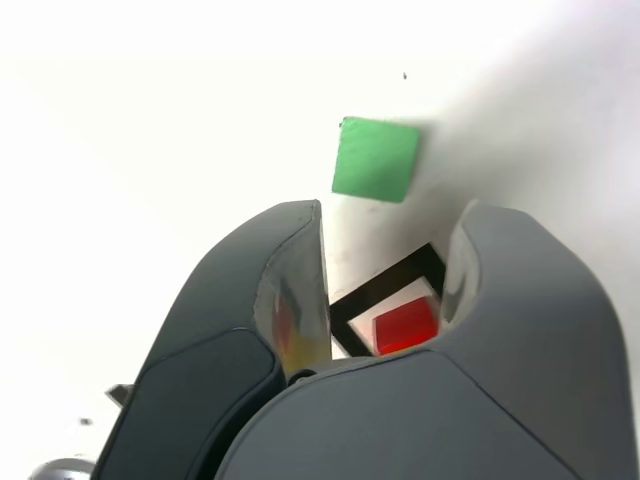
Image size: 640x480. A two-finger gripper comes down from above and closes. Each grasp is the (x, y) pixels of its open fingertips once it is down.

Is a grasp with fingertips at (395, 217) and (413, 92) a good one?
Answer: Yes

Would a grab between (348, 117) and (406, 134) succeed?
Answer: No

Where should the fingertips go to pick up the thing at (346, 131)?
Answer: [[320, 147], [424, 162]]

